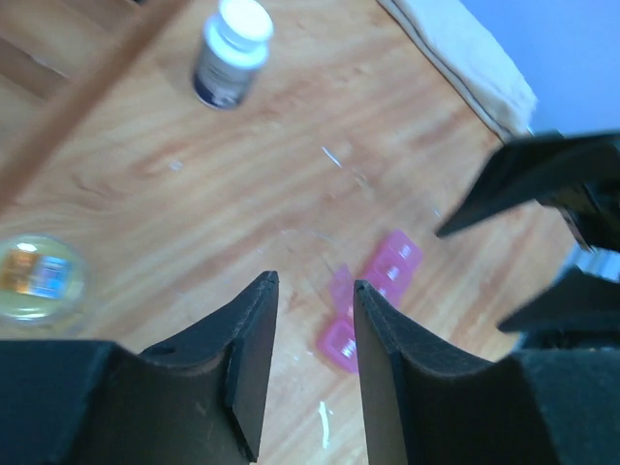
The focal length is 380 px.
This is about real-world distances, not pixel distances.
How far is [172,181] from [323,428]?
0.763 ft

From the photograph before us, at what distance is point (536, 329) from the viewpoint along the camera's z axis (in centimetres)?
27.5

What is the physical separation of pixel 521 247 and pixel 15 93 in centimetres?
55.2

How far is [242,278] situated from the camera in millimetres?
308

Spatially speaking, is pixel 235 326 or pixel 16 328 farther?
pixel 16 328

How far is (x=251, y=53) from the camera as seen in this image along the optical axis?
292 mm

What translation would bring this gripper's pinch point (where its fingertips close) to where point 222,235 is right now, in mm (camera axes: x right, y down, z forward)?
(-76, -19, 162)

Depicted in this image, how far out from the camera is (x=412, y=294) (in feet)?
1.270

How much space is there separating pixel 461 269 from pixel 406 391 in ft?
1.316

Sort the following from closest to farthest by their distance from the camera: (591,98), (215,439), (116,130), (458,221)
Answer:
(215,439) < (458,221) < (116,130) < (591,98)

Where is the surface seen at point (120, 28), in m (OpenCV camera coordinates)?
(-0.141, -0.149, 0.269)

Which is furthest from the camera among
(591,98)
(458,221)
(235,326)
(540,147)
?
(591,98)

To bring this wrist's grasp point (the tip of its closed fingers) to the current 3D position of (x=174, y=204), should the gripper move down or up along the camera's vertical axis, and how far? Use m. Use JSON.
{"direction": "up", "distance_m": 0.043}

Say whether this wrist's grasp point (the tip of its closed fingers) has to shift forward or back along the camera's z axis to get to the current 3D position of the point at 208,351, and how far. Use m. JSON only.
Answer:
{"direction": "back", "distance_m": 0.077}

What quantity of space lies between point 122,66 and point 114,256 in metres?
0.152

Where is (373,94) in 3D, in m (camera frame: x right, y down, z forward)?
(0.069, -0.169, 0.452)

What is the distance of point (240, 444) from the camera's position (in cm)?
8.4

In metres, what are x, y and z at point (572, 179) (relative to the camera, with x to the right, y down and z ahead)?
(0.138, -0.030, 0.202)

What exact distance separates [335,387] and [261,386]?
22.5cm

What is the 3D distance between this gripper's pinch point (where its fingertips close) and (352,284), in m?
0.210

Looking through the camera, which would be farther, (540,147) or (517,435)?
(540,147)

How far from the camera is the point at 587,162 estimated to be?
191 mm

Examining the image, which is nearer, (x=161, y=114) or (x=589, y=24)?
(x=161, y=114)

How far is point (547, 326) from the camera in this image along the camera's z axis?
10.62 inches

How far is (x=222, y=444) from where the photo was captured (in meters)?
0.072

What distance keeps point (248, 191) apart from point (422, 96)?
29.6 centimetres

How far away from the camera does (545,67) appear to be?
62.4cm
